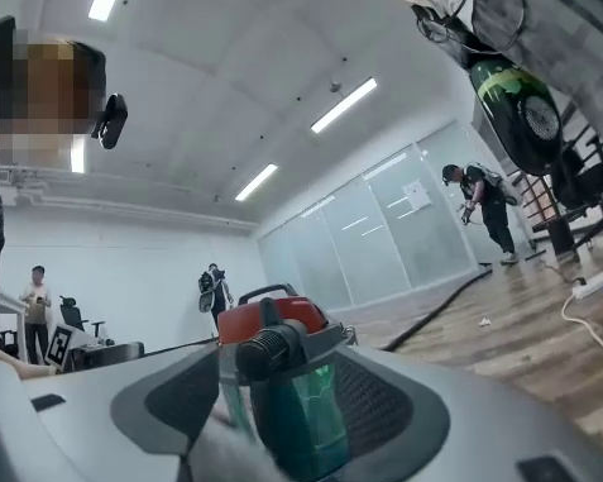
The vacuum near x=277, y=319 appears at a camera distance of 27.3 cm.
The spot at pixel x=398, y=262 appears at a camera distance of 330.9 cm.
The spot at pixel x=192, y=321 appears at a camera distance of 346.2 cm.
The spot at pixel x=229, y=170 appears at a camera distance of 448.6 cm.
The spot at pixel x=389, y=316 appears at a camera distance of 190.7 cm.
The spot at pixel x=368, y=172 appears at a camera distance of 375.3 cm.
